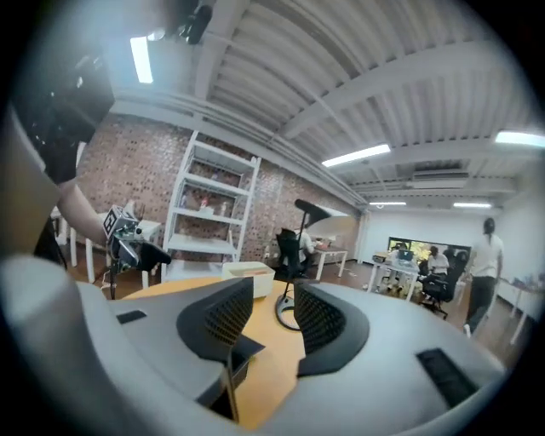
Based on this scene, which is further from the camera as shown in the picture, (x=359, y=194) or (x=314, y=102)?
(x=359, y=194)

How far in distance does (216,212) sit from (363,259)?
5.834 m

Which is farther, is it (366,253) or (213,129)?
(366,253)

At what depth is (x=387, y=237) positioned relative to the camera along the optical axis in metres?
4.240

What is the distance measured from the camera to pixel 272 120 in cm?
223.3

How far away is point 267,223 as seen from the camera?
2.658 meters

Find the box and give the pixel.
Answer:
(236, 352)

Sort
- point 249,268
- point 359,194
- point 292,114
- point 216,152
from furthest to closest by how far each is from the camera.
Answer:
1. point 359,194
2. point 292,114
3. point 216,152
4. point 249,268

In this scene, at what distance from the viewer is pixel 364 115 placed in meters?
1.470

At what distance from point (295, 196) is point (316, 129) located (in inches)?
60.31

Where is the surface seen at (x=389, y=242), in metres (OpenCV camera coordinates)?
(4.685, 1.035, 4.140)

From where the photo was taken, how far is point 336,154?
2835 mm

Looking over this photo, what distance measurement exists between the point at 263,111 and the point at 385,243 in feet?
20.036

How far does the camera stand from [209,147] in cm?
145.6

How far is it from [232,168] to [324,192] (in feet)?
9.068

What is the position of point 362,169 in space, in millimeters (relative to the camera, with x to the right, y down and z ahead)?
(2334, -1260, 2902)

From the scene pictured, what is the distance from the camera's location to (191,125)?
72.20 inches

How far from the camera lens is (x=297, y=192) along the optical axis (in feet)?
10.185
